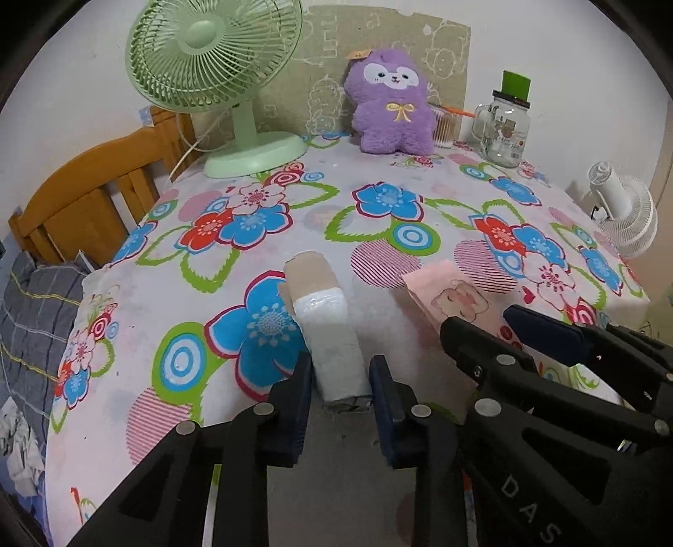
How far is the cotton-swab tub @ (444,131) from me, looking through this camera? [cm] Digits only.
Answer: 37.2
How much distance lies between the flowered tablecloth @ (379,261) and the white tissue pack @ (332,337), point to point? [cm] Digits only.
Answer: 9.3
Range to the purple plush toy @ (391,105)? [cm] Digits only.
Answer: 30.4
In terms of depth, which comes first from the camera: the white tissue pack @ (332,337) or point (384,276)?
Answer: white tissue pack @ (332,337)
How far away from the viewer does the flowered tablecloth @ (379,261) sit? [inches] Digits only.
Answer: 7.6
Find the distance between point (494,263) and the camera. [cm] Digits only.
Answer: 19.2
